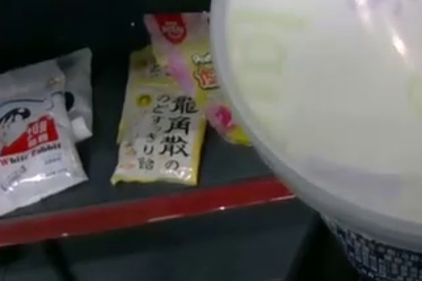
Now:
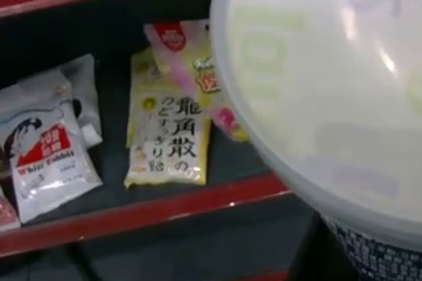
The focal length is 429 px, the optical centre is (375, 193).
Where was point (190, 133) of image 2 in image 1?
[184, 132]
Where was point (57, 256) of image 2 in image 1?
[35, 258]
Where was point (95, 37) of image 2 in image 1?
[94, 29]
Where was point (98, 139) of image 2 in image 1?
[88, 134]
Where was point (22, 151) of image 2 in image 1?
[7, 141]
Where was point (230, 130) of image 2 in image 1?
[225, 131]
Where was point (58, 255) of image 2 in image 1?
[37, 257]
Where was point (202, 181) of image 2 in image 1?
[193, 182]
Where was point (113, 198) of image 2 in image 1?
[98, 196]
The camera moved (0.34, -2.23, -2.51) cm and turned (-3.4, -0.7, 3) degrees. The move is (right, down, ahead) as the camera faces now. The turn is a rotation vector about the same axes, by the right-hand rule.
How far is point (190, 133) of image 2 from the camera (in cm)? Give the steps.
Match in image 1: (184, 132)
Lens distortion: small
Corrected for the turn = (184, 132) rotated by (3.4, 0.7, -3) degrees = (185, 116)
Shift in y = 116 - 133 = -17 px
Pixels from centre = 116 - 193 = -77 px
Depth = (focal length · move down - pixels from centre · move ahead) / shift = (429 · (-2.23) - (-77) · (-2.51)) / (-17) = (-956.67 - 193.27) / (-17) = -1149.94 / (-17) = 67.6 cm
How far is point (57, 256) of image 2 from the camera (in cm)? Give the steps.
Match in image 1: (35, 258)
Lens distortion: small
Corrected for the turn = (35, 258) rotated by (3.4, 0.7, -3) degrees = (49, 249)
Shift in x = 49 - 57 = -8 px, too small to triangulate
Estimated depth ≈ 111.8 cm
